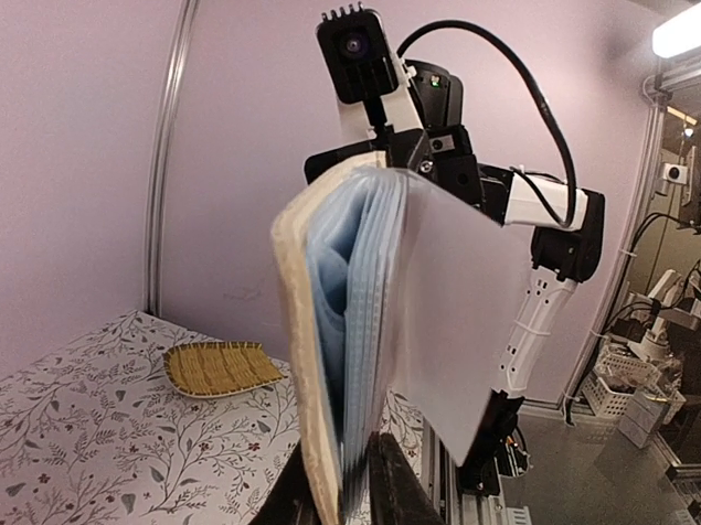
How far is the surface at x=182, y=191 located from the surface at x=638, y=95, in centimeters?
My estimate is 101.7 centimetres.
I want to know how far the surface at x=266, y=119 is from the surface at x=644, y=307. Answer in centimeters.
Best guess: 88.6 centimetres.
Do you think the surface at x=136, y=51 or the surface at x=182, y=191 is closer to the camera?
That would be the surface at x=136, y=51.
